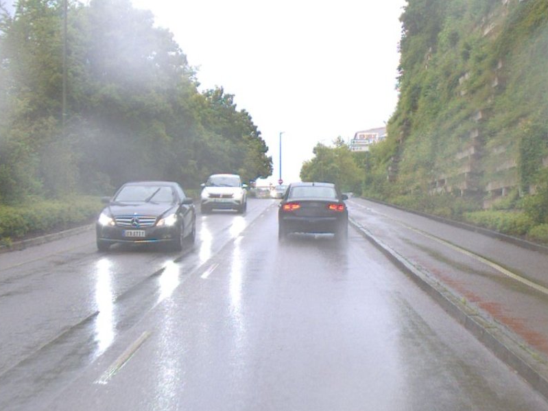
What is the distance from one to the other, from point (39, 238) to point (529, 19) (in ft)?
64.7

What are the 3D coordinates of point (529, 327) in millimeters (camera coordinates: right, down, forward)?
(2348, 1070, 10133)

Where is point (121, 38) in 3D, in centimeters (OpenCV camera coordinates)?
(-586, -613, 4287)

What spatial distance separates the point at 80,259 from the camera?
20007 millimetres

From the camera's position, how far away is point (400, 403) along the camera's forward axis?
759cm

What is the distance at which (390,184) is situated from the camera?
6036cm

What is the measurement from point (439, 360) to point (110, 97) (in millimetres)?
34640

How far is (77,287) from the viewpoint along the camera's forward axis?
596 inches

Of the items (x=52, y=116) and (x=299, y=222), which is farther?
(x=52, y=116)

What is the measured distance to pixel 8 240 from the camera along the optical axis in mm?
22386

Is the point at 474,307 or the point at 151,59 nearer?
the point at 474,307

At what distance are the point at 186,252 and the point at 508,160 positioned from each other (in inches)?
604

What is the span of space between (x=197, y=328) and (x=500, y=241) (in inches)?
517

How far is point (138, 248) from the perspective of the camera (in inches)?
923

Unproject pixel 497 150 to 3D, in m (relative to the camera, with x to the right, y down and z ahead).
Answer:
(7.59, -1.78, 37.30)

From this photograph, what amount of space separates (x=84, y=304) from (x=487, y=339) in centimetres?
506

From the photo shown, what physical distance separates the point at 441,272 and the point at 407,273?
144 cm

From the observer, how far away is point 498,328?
410 inches

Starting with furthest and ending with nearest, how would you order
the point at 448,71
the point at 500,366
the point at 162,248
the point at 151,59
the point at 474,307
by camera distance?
the point at 151,59 → the point at 448,71 → the point at 162,248 → the point at 474,307 → the point at 500,366

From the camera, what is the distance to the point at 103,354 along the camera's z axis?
374 inches

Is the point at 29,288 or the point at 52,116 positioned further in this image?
the point at 52,116

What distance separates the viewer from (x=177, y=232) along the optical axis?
23755 millimetres

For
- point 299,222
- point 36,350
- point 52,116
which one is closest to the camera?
point 36,350
